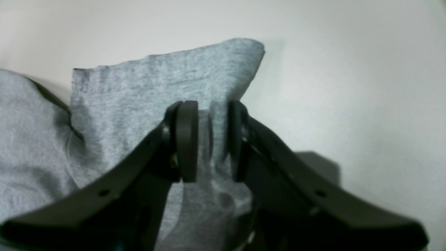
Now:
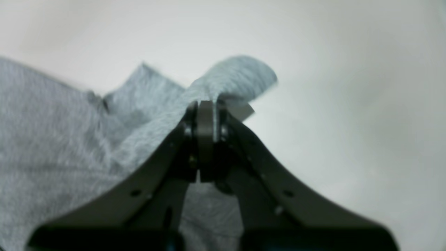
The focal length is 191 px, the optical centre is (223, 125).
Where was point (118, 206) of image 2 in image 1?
on the gripper
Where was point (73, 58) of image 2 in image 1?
out of view
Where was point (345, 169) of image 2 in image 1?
out of view
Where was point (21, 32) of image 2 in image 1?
out of view
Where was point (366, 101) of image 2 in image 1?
out of view
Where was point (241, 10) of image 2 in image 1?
out of view
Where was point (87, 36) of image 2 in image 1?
out of view
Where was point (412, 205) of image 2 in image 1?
out of view
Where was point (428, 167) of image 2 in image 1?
out of view
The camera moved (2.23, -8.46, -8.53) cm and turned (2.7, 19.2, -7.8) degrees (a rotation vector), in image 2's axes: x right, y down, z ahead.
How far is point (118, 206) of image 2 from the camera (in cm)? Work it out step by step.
Match in image 1: it moves with the camera, so can't triangulate
Depth by eye ~ 5.1 cm
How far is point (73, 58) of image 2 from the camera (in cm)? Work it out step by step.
Match in image 1: out of view, so can't triangulate
Depth by eye ~ 23.0 cm
